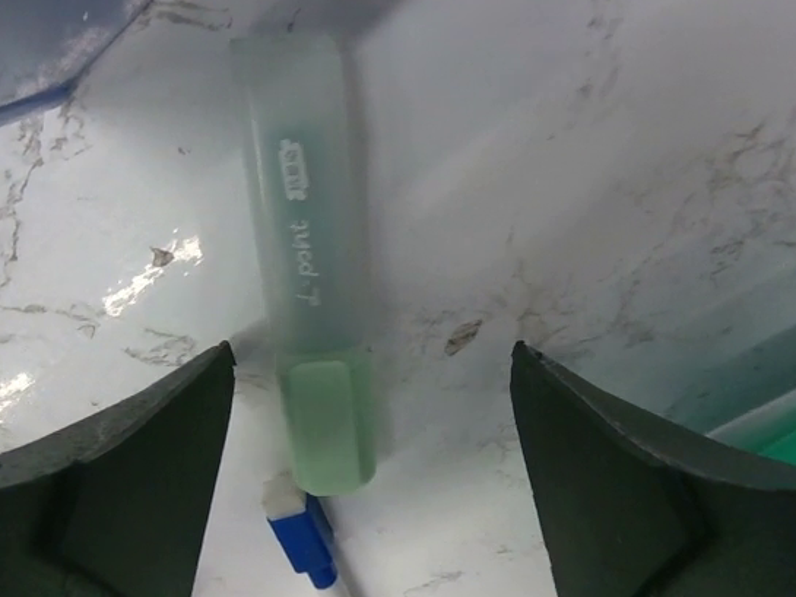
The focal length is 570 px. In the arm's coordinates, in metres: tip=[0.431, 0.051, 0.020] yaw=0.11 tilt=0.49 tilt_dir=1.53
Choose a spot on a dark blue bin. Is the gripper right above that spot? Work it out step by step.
Dark blue bin: pixel (28, 22)
Where the gripper would land: (368, 356)
Gap right in the image ≈ -0.048 m
Gap up in the image ≈ 0.080 m
Image right, in the arm's axes = (cos(yaw), sin(yaw)) = (cos(0.11), sin(0.11)) = (0.994, 0.110)
Image up, in the arm's axes = (-sin(yaw), cos(yaw)) = (-0.110, 0.994)
Move = gap right × image right + gap up × image up = -0.048 × (0.994, 0.110) + 0.080 × (-0.110, 0.994) = (-0.057, 0.074) m
New position = tip + move = (0.431, 0.051) + (-0.057, 0.074) = (0.374, 0.125) m
Distance to move = √((-0.057)² + 0.074²) = 0.093 m
Lined up (within 0.02 m)? 0.093 ≥ 0.02, so no
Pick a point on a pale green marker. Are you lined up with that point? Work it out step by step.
Pale green marker: pixel (308, 314)
Where the gripper would land: (368, 356)
Gap right in the image ≈ -0.015 m
Gap up in the image ≈ 0.016 m
Image right, in the arm's axes = (cos(yaw), sin(yaw)) = (cos(0.11), sin(0.11)) = (0.994, 0.110)
Image up, in the arm's axes = (-sin(yaw), cos(yaw)) = (-0.110, 0.994)
Move = gap right × image right + gap up × image up = -0.015 × (0.994, 0.110) + 0.016 × (-0.110, 0.994) = (-0.017, 0.014) m
New position = tip + move = (0.431, 0.051) + (-0.017, 0.014) = (0.414, 0.065) m
Distance to move = √((-0.017)² + 0.014²) = 0.022 m
Lined up (within 0.02 m)? 0.022 ≥ 0.02, so no
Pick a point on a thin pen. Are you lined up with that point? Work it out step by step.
Thin pen: pixel (298, 540)
Where the gripper would land: (368, 356)
Gap right in the image ≈ -0.022 m
Gap up in the image ≈ -0.056 m
Image right, in the arm's axes = (cos(yaw), sin(yaw)) = (cos(0.11), sin(0.11)) = (0.994, 0.110)
Image up, in the arm's axes = (-sin(yaw), cos(yaw)) = (-0.110, 0.994)
Move = gap right × image right + gap up × image up = -0.022 × (0.994, 0.110) + (-0.056) × (-0.110, 0.994) = (-0.016, -0.058) m
New position = tip + move = (0.431, 0.051) + (-0.016, -0.058) = (0.415, -0.007) m
Distance to move = √((-0.016)² + (-0.058)²) = 0.060 m
Lined up (within 0.02 m)? 0.060 ≥ 0.02, so no
